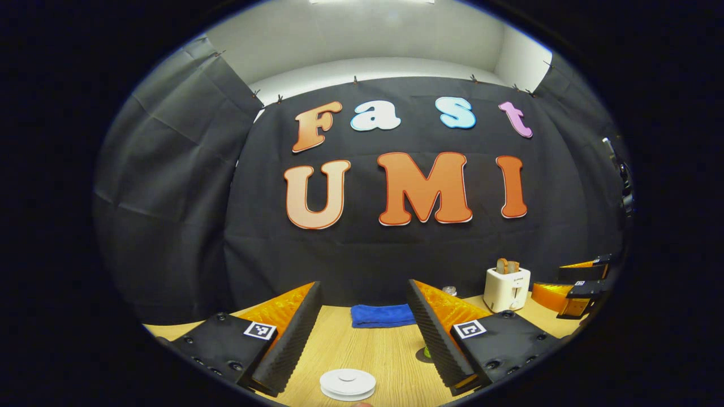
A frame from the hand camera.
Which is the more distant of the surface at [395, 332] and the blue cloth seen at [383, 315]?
The blue cloth seen at [383, 315] is farther.
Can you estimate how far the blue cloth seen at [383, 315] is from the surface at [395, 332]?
About 9.4 centimeters.
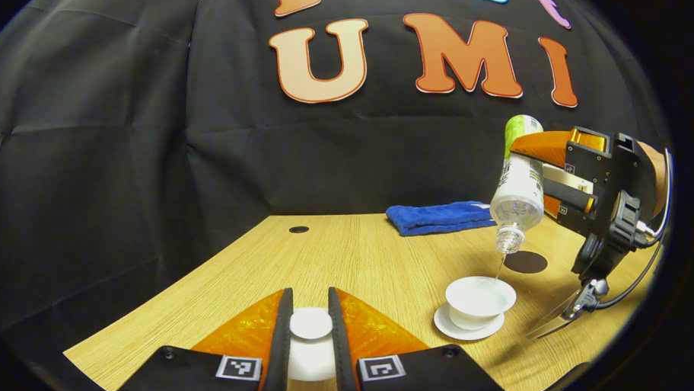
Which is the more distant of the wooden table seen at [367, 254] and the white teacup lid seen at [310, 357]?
The wooden table is farther.
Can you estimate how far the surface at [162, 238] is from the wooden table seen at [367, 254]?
About 51.1 centimeters.
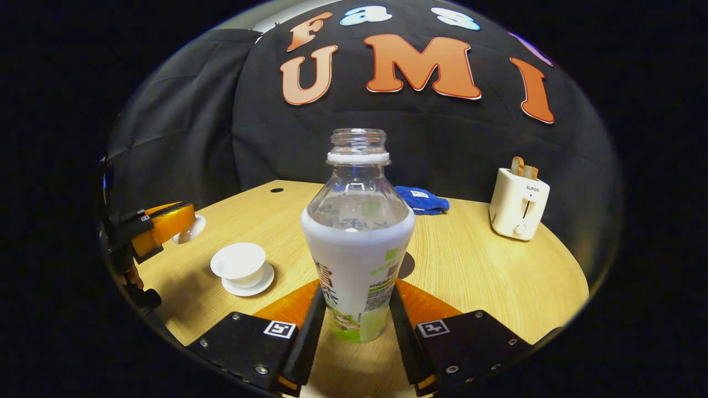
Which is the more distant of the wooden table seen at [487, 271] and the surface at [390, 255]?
The wooden table seen at [487, 271] is farther.
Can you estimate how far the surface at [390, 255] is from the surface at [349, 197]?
About 3.7 centimeters.
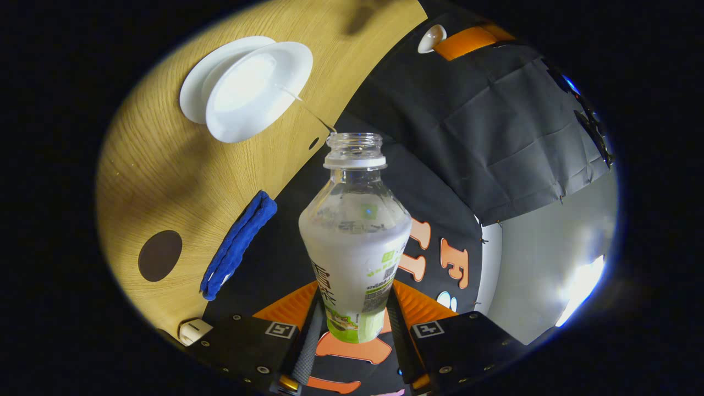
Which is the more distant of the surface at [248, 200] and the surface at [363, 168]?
The surface at [248, 200] is farther.
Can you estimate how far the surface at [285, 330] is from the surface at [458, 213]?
About 145.3 centimeters.
